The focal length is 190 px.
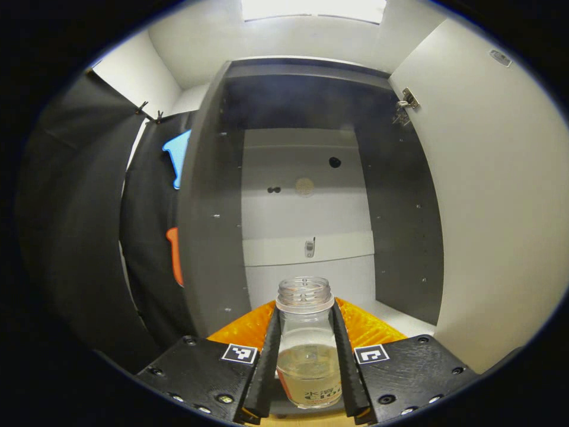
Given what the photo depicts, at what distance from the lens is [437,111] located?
17.2cm

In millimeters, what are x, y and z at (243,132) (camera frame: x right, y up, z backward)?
(-121, 253, -477)

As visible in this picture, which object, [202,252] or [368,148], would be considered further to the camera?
[368,148]

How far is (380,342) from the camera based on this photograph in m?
0.067

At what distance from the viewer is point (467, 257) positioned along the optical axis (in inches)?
6.04

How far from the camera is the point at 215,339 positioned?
0.265 ft

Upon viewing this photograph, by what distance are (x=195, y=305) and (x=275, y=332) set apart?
0.400ft

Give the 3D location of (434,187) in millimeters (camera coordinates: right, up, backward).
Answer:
(227, 48, -222)

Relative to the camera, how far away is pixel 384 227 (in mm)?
394

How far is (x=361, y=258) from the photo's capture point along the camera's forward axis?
1.477 feet

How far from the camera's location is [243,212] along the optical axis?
0.462 m

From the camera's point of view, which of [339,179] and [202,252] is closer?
[202,252]

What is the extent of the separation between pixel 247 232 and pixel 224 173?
188 millimetres

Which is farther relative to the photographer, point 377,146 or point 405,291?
point 377,146

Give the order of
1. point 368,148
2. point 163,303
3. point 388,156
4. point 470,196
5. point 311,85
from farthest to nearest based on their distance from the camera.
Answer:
point 163,303, point 368,148, point 388,156, point 311,85, point 470,196

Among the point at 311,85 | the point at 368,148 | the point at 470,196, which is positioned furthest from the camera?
the point at 368,148

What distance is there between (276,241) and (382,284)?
11.75 inches

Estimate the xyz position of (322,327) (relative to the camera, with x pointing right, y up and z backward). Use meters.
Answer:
(0.022, -0.083, -0.099)

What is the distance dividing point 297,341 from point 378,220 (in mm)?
410

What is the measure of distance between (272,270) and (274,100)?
447mm

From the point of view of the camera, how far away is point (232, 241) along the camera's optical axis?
0.354 m

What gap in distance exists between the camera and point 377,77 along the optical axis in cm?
26.4

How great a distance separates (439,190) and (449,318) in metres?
0.229
